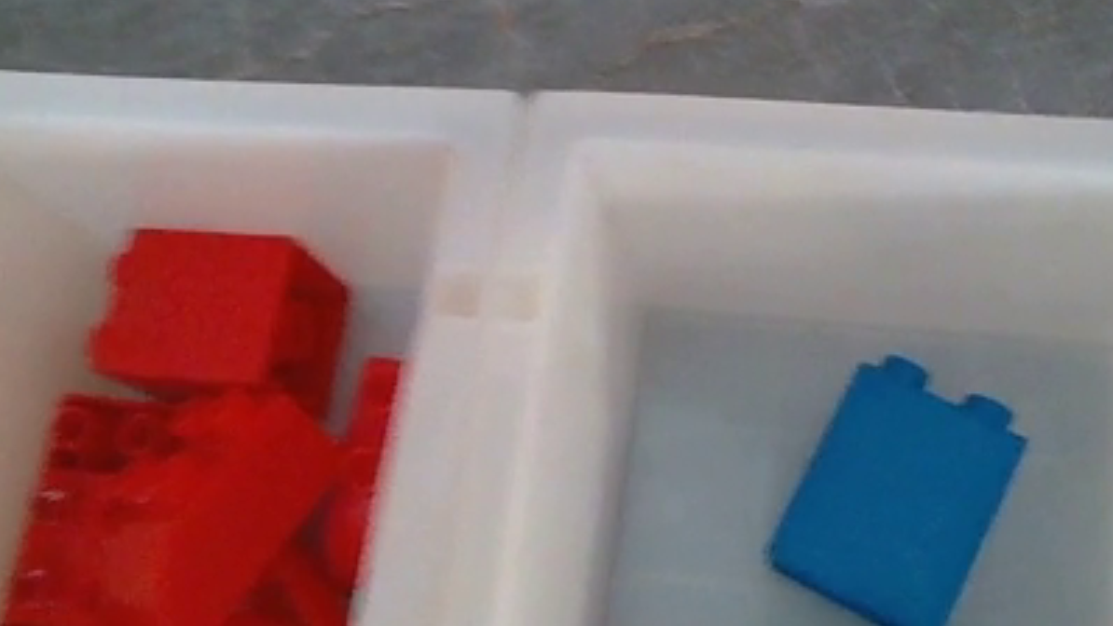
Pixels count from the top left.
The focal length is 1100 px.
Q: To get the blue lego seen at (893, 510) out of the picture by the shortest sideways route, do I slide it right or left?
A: Right.
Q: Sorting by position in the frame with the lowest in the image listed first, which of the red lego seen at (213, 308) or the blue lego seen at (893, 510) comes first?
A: The blue lego.
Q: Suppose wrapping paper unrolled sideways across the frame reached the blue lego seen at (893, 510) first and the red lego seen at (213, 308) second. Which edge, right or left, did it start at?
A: Right.
